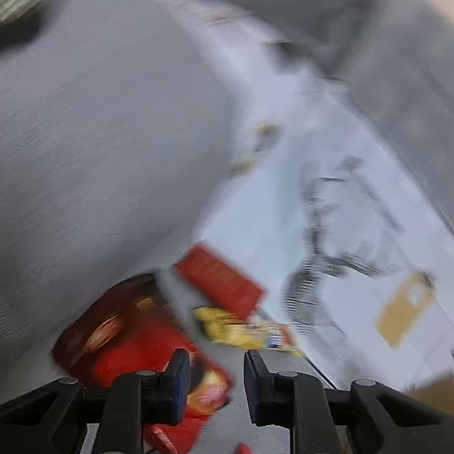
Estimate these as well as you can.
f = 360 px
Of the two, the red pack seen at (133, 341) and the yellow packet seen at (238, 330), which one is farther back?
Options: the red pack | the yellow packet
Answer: the yellow packet
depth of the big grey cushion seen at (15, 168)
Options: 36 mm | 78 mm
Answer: 78 mm
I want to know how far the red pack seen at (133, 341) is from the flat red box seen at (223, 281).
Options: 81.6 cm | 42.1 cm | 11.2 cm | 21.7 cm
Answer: 11.2 cm
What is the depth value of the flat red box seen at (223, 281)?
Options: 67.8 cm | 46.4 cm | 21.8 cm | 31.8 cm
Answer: 31.8 cm
